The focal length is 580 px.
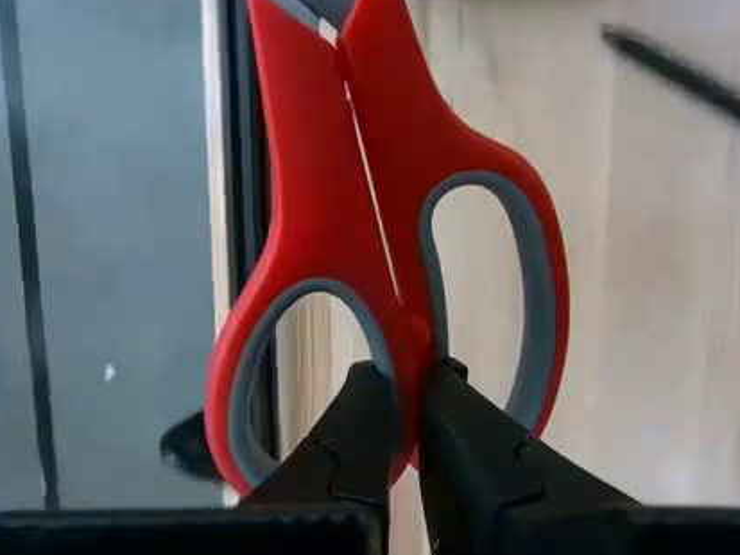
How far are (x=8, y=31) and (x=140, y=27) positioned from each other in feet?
1.546

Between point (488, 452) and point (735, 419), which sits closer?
point (488, 452)

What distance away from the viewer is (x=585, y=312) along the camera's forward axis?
28.2 centimetres

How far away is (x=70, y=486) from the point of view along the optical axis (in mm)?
1658

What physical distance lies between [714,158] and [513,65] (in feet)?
0.324

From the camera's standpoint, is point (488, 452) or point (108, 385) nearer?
point (488, 452)

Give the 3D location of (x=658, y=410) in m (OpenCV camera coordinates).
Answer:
(0.137, 0.063, 0.275)

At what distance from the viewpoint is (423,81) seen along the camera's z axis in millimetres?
103

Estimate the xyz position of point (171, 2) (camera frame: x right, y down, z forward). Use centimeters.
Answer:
(-46.0, -63.6, 134.4)

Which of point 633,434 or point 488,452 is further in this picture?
point 633,434

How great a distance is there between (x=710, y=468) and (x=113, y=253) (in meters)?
1.485

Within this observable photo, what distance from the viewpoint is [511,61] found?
0.282 m

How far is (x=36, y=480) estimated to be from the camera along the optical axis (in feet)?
5.610

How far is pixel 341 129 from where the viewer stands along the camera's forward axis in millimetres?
100

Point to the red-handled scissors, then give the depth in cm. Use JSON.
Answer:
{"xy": [382, 199], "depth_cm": 10.3}

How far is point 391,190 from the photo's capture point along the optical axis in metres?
0.103

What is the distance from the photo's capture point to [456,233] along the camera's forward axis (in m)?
0.302

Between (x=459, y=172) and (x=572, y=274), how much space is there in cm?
19.6
